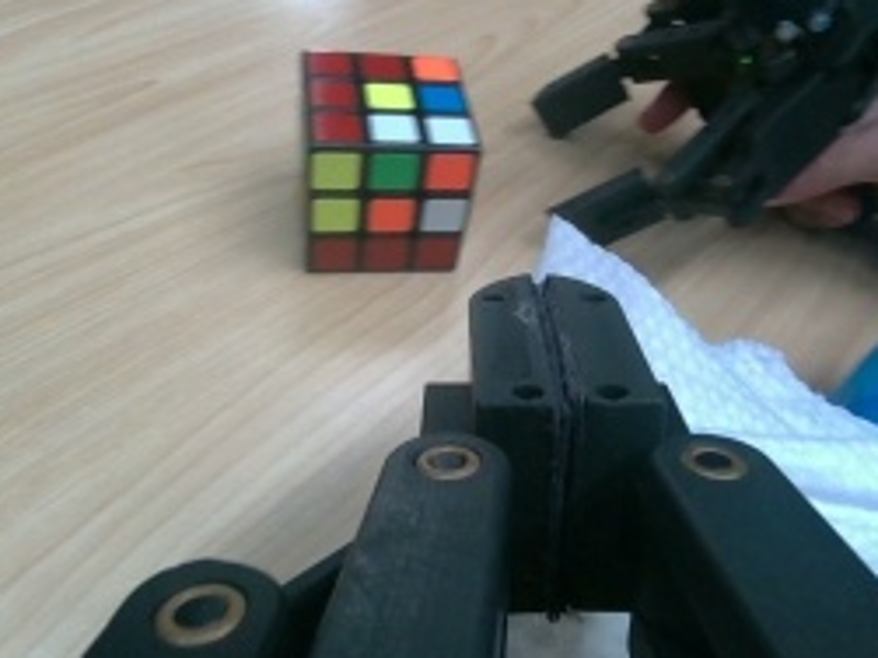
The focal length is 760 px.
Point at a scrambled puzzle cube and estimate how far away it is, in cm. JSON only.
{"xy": [390, 127], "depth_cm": 24.4}
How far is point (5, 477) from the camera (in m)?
0.206
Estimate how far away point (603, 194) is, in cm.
28.0
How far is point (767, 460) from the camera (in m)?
0.072
